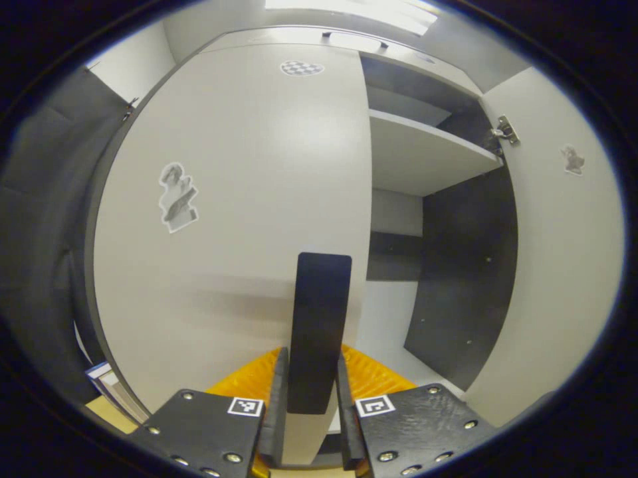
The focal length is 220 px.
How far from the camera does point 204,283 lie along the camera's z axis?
142mm

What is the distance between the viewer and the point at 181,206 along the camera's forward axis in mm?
140

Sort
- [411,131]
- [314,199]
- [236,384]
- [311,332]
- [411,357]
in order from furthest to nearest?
[411,357], [411,131], [314,199], [311,332], [236,384]

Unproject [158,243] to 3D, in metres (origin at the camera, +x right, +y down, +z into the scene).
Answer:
(-0.130, 0.004, 0.138)

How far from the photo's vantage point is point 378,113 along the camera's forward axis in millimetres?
209

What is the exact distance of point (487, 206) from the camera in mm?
279

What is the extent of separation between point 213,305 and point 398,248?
16.69 inches

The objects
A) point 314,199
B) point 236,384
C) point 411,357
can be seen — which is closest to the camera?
point 236,384

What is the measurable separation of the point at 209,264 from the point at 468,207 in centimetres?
41.9

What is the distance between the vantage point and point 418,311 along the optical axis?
0.445m

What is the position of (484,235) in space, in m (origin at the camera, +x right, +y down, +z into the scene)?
(0.287, -0.008, 0.286)

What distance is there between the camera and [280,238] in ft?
0.499

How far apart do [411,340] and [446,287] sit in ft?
0.624

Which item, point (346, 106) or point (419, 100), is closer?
point (346, 106)

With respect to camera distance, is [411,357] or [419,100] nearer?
[419,100]

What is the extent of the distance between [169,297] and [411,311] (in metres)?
0.507

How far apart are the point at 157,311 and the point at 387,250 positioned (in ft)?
1.465

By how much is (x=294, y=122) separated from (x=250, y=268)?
0.145 m

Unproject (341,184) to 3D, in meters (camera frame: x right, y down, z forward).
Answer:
(0.018, -0.048, 0.161)

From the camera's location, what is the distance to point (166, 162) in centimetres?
14.1

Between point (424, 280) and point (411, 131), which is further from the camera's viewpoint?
point (424, 280)

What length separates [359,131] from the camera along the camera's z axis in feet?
0.554

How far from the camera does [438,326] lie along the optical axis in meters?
0.363
